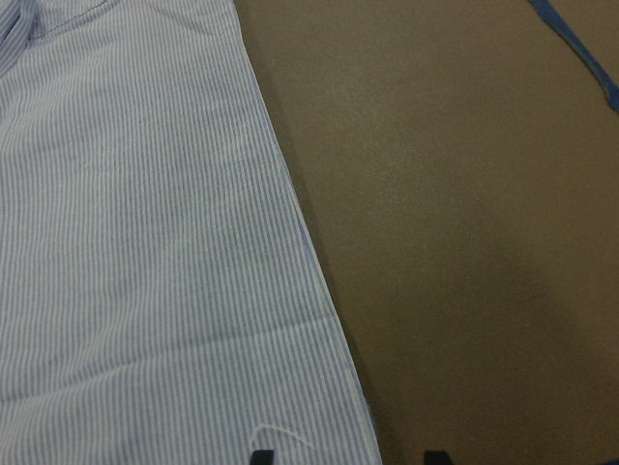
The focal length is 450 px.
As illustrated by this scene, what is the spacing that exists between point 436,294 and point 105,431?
0.144 meters

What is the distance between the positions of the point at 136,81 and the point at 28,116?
67 mm

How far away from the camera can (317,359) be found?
17.9 cm

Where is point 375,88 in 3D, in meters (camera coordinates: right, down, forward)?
(0.035, -0.076, 0.239)

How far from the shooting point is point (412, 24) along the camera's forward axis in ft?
0.840

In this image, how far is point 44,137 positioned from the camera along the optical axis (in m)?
0.253

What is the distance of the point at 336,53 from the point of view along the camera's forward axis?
25.5cm

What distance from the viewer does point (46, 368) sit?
7.68 inches

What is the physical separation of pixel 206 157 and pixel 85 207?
2.63 inches

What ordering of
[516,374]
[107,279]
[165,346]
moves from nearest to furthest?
1. [516,374]
2. [165,346]
3. [107,279]

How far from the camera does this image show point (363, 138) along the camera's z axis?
0.226 m

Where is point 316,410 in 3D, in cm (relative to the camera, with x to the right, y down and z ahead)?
(0.2, 6.8, 17.1)

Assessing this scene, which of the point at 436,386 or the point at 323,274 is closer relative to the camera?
the point at 436,386

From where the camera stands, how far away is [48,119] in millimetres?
259

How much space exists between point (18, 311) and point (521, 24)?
0.970ft

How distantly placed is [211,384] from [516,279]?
131mm

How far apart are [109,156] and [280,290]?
0.126 meters

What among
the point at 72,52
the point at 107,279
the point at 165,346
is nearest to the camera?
the point at 165,346

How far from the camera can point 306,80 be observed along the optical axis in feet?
0.816

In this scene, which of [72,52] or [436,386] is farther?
[72,52]

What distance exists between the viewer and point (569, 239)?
188 mm

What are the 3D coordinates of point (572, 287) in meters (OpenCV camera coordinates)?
(0.105, 0.023, 0.179)

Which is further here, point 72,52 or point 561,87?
point 72,52
